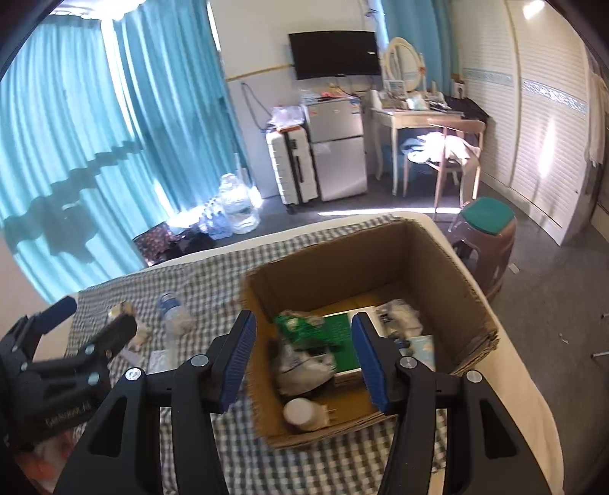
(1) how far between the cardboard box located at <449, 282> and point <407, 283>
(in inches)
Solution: 5.2 in.
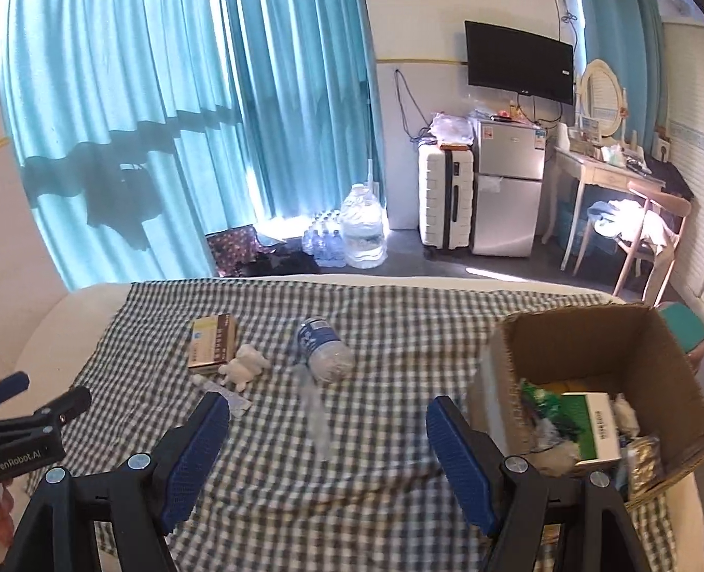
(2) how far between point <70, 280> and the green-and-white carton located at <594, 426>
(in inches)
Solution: 55.0 in.
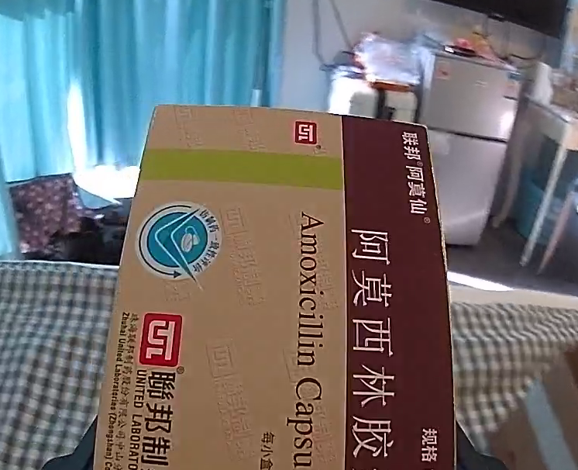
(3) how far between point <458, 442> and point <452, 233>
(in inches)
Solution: 78.8 in.
